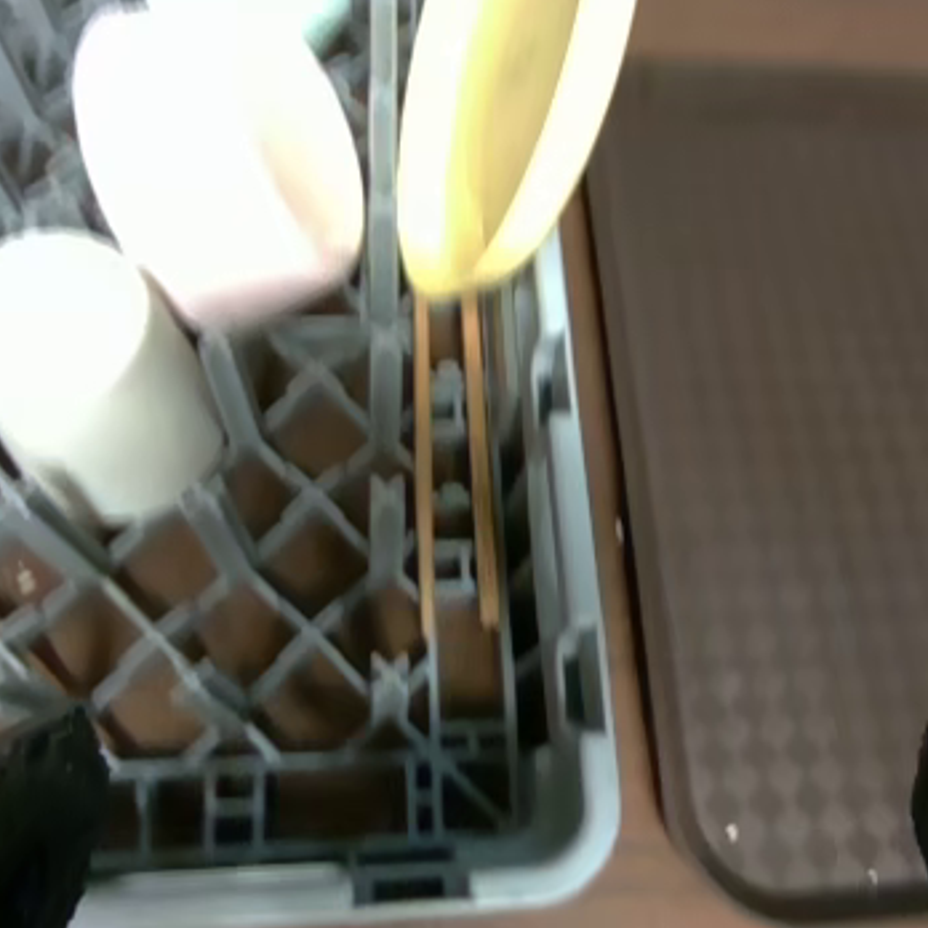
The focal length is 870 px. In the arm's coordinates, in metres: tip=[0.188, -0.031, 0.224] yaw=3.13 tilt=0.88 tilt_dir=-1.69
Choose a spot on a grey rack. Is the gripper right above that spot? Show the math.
Grey rack: at (366, 769)
Going straight down, the gripper lands at: (405, 811)
Error right in the image ≈ -0.015 m
Error up in the image ≈ 0.014 m
Image right, in the arm's axes = (cos(yaw), sin(yaw)) = (cos(3.13), sin(3.13)) = (-1.000, 0.012)
Image up, in the arm's axes = (-sin(yaw), cos(yaw)) = (-0.012, -1.000)
Move = error right · image right + error up · image up = -0.015 · (-1.000, 0.012) + 0.014 · (-0.012, -1.000) = (0.015, -0.014) m
Target = tip + move = (0.188, -0.031) + (0.015, -0.014) = (0.203, -0.045) m
Length of the move = √(0.015² + (-0.014)²) = 0.021 m
Lined up (within 0.02 m)? 0.021 ≥ 0.02, so no
